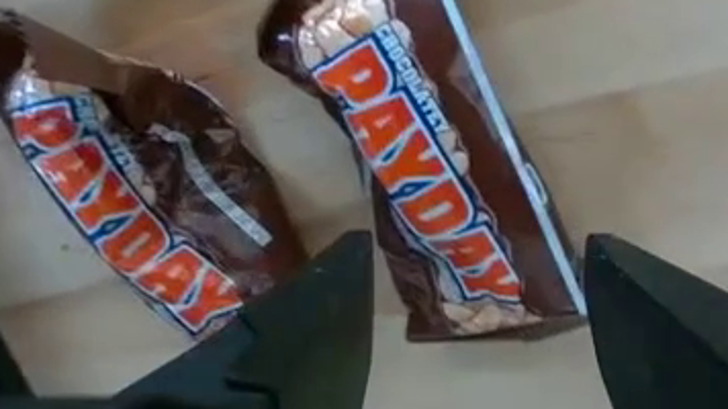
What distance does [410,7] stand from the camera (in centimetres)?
11.3

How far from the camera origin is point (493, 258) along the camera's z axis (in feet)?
0.41

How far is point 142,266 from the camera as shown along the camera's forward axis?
5.30 inches

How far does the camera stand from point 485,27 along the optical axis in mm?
128

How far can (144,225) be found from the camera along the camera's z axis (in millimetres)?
135

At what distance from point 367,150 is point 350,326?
0.04 metres

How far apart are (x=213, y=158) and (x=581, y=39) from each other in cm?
7.9

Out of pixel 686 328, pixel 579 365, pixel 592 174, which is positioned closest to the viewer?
pixel 686 328

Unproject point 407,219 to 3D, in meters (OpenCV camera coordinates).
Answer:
(0.009, 0.003, 0.125)

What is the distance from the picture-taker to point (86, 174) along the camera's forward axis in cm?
12.8

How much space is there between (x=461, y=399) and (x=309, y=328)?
109 mm

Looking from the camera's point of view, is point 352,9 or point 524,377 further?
point 524,377

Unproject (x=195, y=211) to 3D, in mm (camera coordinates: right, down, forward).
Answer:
(-34, 1, 140)

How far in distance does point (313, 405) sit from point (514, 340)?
0.10 m

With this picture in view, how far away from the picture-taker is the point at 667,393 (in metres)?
0.08

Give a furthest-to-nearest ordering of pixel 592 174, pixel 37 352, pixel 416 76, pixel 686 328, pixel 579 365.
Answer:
pixel 37 352 > pixel 579 365 > pixel 592 174 > pixel 416 76 > pixel 686 328

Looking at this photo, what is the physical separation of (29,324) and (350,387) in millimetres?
138

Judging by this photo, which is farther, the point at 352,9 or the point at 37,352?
the point at 37,352

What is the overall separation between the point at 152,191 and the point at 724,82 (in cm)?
11.5

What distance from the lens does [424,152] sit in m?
0.12

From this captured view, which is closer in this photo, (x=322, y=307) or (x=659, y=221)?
(x=322, y=307)

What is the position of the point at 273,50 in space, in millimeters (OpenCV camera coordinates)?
(-17, -29, 123)

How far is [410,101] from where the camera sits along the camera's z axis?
0.381ft
